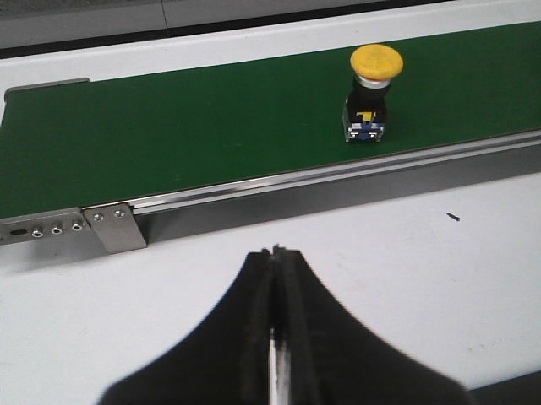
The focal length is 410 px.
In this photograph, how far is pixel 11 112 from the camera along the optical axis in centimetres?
38.0

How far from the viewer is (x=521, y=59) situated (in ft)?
1.39

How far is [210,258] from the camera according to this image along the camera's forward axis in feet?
1.21

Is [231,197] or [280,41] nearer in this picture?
[231,197]

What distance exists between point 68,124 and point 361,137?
25.7 cm

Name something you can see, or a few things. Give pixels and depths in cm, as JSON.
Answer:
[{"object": "tabletop", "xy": [380, 253], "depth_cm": 37.1}]

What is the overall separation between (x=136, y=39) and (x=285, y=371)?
0.56m

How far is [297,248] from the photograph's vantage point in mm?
372

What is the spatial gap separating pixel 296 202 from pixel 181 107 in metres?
0.14

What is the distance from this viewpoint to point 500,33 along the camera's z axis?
17.76 inches

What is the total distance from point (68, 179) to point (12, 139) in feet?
0.24

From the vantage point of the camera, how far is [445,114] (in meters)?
0.38

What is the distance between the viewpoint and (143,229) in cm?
38.5

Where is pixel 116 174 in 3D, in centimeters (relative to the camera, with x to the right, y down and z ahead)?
(-12.5, -0.8, 33.7)

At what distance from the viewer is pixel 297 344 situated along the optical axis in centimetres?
7.4

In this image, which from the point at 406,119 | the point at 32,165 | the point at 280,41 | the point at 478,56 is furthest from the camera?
the point at 280,41

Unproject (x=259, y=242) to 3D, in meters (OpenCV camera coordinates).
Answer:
(-0.011, 0.054, 0.378)

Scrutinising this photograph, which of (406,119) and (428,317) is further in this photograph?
(406,119)
